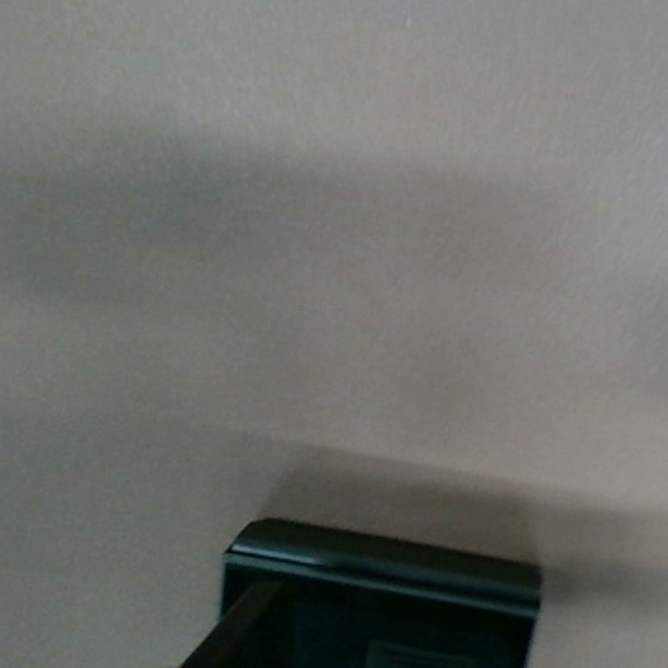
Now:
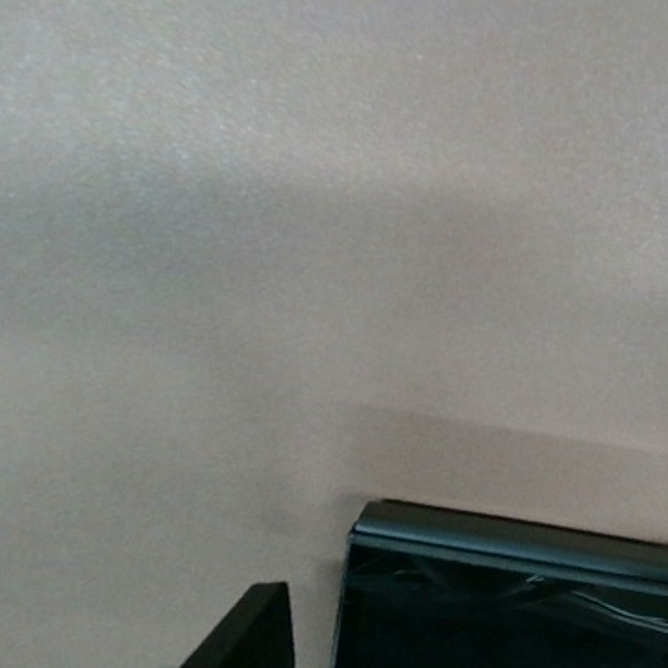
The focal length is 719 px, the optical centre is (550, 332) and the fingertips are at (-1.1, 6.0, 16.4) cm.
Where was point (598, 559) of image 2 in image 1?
[453, 576]
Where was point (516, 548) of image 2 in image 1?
[381, 566]
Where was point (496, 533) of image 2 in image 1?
[368, 552]
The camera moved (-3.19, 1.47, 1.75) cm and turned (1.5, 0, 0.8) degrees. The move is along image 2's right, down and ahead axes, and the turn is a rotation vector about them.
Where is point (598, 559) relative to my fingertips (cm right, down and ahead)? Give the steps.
Same point in image 1: (453, 576)
Lens distortion: small
With the camera's turn undone = (453, 576) rotated by (-1.5, 0, -0.8) degrees = (456, 599)
Disparity in x = 456 - 598 = -142 px
Pixels from centre = 456 - 550 = -94 px
Depth = (focal length * move right - pixels from centre * move ahead) / disparity = (719 * (-3.19) - (-94) * 1.75) / (-142) = (-2293.61 - (-164.5)) / (-142) = -2129.11 / (-142) = 15.0 cm
Right of the camera = (x - centre x) * depth / focal length = (598 - 550) * 15.0 / 719 = 1.0 cm
Down from the camera = (y - centre y) * depth / focal length = (559 - 332) * 15.0 / 719 = 4.7 cm
Offset = (right, down, depth) - fingertips = (1.0, 4.7, 15.0) - (-1.1, 6.0, 16.4) = (2.1, -1.3, -1.4) cm
Between the fingers? maybe
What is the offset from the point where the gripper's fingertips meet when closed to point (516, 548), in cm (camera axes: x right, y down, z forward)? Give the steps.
Same point in image 1: (381, 566)
Lens distortion: small
With the camera's turn undone = (381, 566) rotated by (-1.5, 0, -0.8) degrees = (383, 589)
Disparity in x = 383 - 516 = -133 px
Pixels from centre = 383 - 550 = -167 px
Depth = (focal length * move right - pixels from centre * move ahead) / disparity = (719 * (-3.19) - (-167) * 1.75) / (-133) = (-2293.61 - (-292.25)) / (-133) = -2001.36 / (-133) = 15.0 cm
Right of the camera = (x - centre x) * depth / focal length = (516 - 550) * 15.0 / 719 = -0.7 cm
Down from the camera = (y - centre y) * depth / focal length = (548 - 332) * 15.0 / 719 = 4.5 cm
Offset = (right, down, depth) - fingertips = (-0.7, 4.5, 15.0) - (-1.1, 6.0, 16.4) = (0.4, -1.5, -1.4) cm
Between the fingers? maybe
